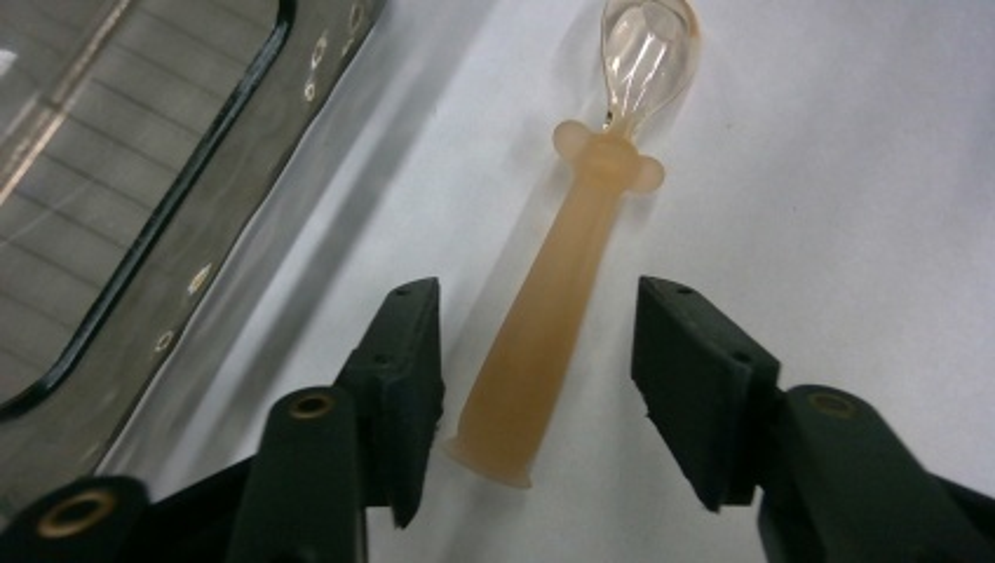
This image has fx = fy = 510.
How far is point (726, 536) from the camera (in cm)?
12.0
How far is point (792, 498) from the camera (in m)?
0.06
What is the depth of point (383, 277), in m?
0.12
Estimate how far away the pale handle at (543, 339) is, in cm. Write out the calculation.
Real span ≈ 7.9 cm
Edge pixels: (495, 477), (615, 136)
Span in pixels = √((615 − 495)² + (477 − 136)²) = 361 px
Depth = focal length × real span ÷ span in pixels = 510 × 7.9 ÷ 361 = 11.2 cm
